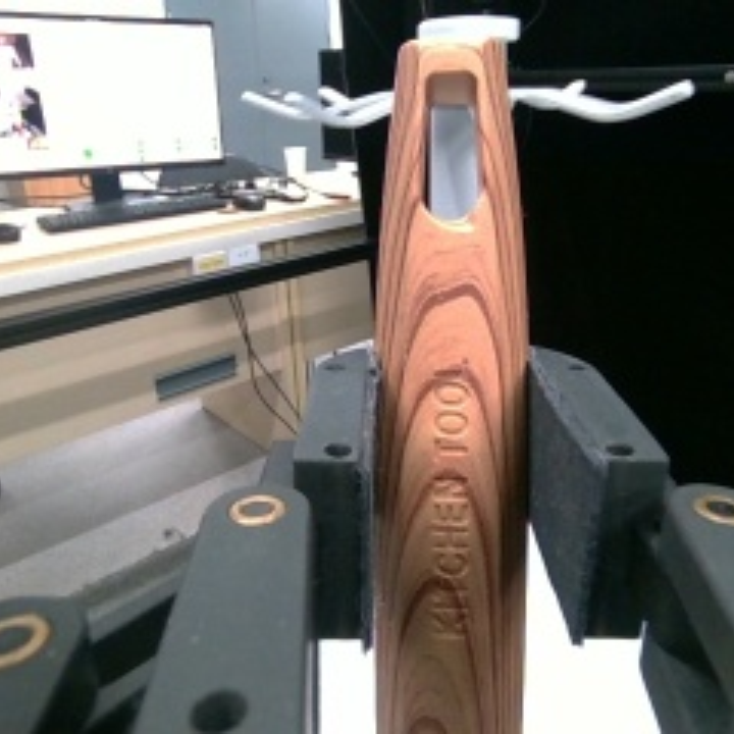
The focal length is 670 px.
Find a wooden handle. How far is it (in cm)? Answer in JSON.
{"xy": [454, 298], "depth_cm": 9.3}
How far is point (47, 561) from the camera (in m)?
1.554
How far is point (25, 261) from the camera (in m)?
1.279
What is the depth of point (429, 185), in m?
0.095
